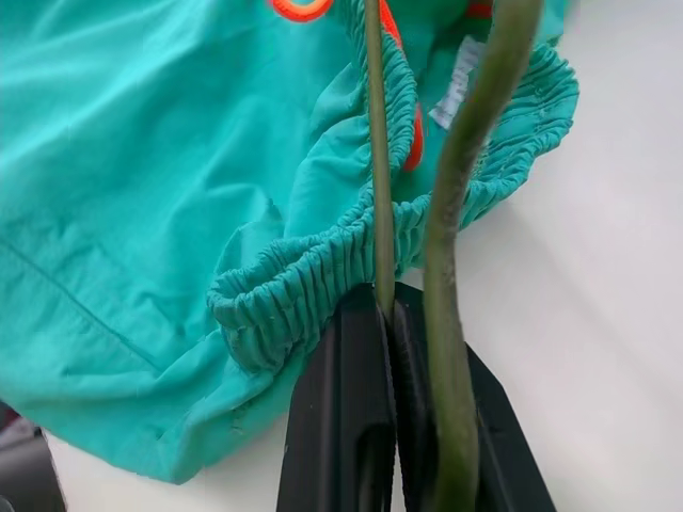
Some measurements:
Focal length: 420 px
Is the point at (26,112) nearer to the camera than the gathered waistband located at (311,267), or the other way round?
The gathered waistband located at (311,267)
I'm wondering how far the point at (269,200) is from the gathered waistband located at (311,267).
60 mm
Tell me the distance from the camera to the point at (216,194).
142 mm
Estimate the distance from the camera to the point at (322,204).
108 mm
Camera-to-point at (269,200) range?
137 mm
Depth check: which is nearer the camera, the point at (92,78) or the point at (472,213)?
The point at (472,213)
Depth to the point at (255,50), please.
167 mm
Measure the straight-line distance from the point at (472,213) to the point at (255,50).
118 mm
